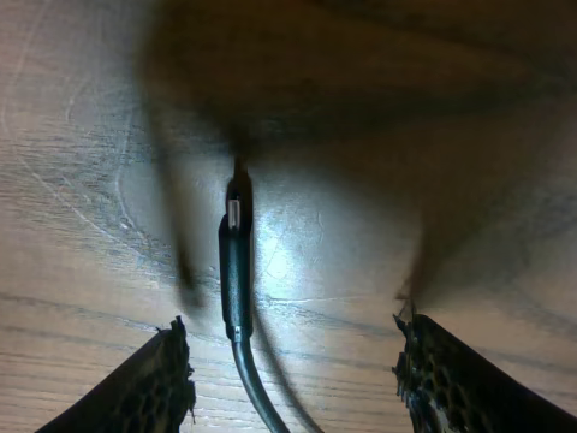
How far is the surface at (553, 205) from the surface at (10, 344) (millimetres)?
Answer:
146 millimeters
Between the surface at (10, 344) and the surface at (83, 29), which is nearer the lens?
Answer:
the surface at (83, 29)
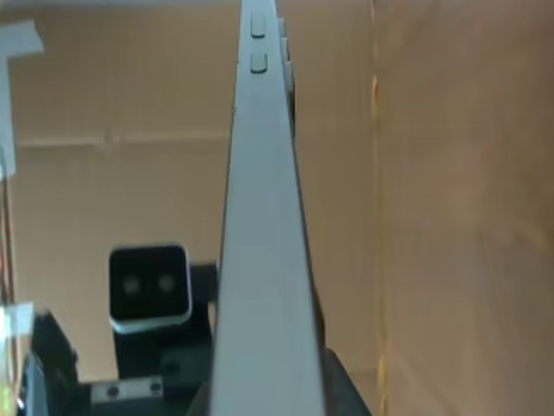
How far is the surface at (498, 302) from the surface at (411, 288) (millimetres)?
Answer:
255 millimeters
Between the surface at (94, 135) and the surface at (457, 140), which is nearer the lens?
Answer:
the surface at (457, 140)
